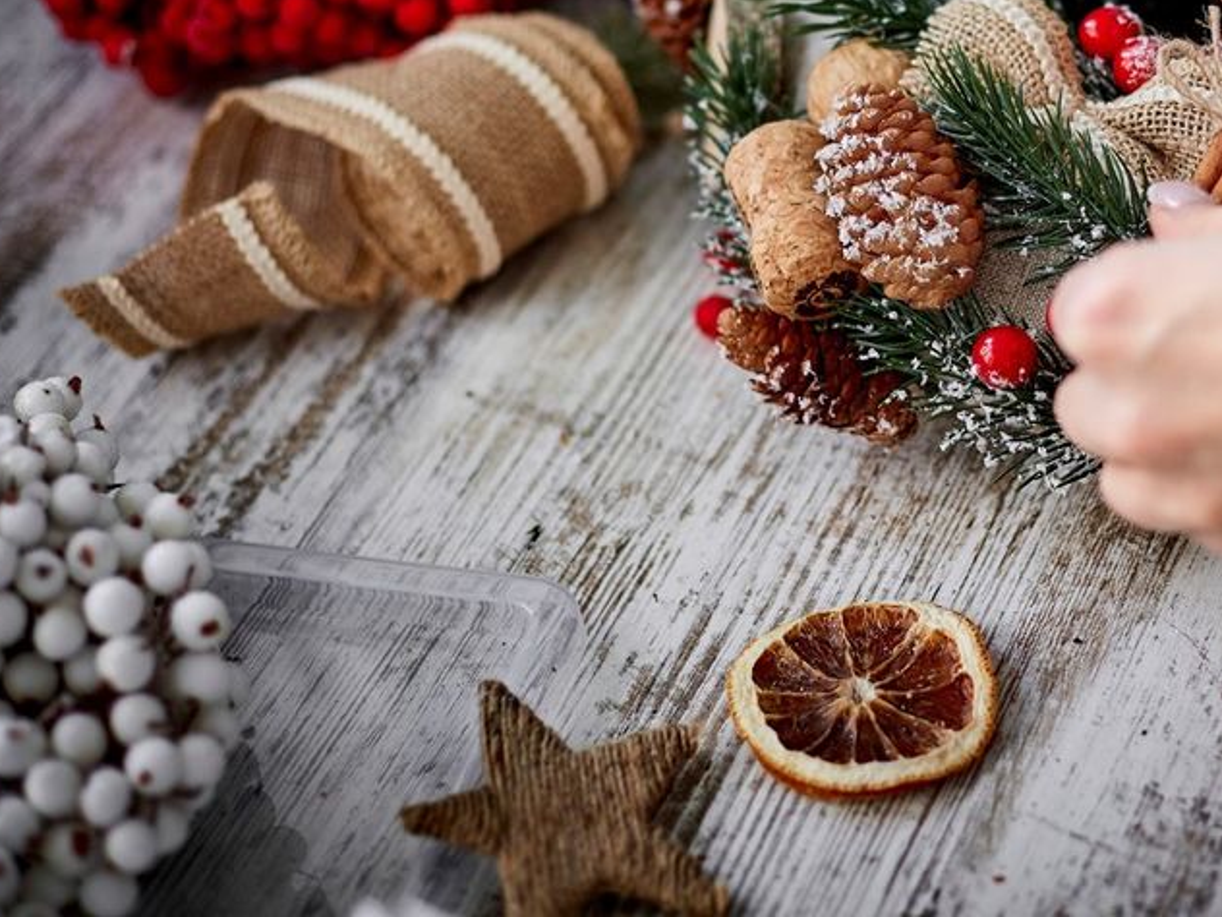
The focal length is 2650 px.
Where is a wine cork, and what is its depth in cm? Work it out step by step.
Pixel: (789, 219)
Edges: (764, 126), (813, 314)
Span in the image = √((813 − 764)² + (314 − 126)²) = 194 px
Real span ≈ 4.0 cm
Depth = focal length × real span / span in the image = 2650 × 4.0 / 194 = 54.6 cm
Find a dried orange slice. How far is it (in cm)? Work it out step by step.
Pixel: (865, 697)
Edges: (726, 709), (996, 687)
Span in the image = √((996 − 726)² + (709 − 687)²) = 271 px
Real span ≈ 5.3 cm
Depth = focal length × real span / span in the image = 2650 × 5.3 / 271 = 51.8 cm
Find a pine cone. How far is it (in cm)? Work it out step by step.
Pixel: (898, 198)
Edges: (849, 89), (946, 302)
Span in the image = √((946 − 849)² + (302 − 89)²) = 234 px
Real span ≈ 4.8 cm
Depth = focal length × real span / span in the image = 2650 × 4.8 / 234 = 54.4 cm
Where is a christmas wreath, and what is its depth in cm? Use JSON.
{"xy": [1116, 76], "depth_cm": 57.8}
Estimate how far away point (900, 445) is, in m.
0.583
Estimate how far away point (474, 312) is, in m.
0.630
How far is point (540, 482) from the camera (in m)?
0.585
